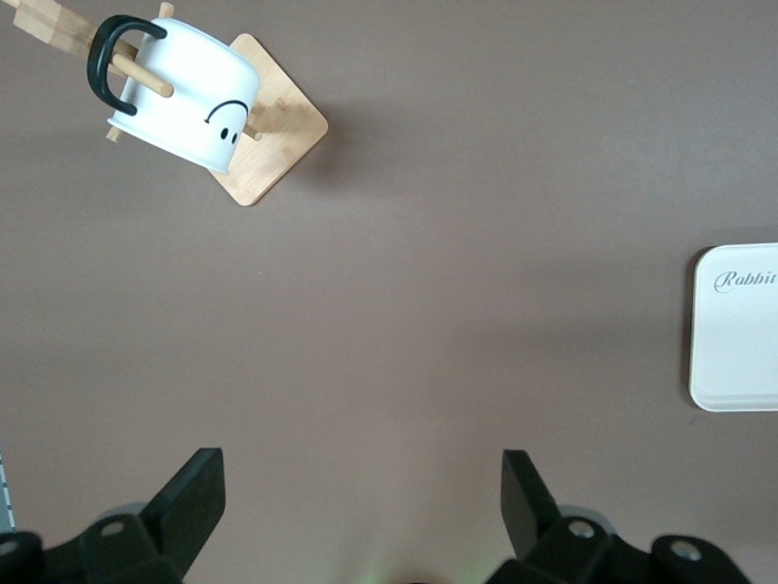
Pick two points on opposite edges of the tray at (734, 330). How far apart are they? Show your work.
Actual size ≈ 22.0 cm
Opposite edges: (732, 245), (732, 411)
Size in pixels = 411 - 245 = 166 px
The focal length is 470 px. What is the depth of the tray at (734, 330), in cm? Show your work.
Depth = focal length · actual size / size in pixels = 470 · 22.0 / 166 = 62.3 cm
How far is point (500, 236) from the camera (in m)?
0.617
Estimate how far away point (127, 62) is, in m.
0.305
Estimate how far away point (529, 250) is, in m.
0.616
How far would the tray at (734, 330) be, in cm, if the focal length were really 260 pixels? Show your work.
Depth = focal length · actual size / size in pixels = 260 · 22.0 / 166 = 34.5 cm
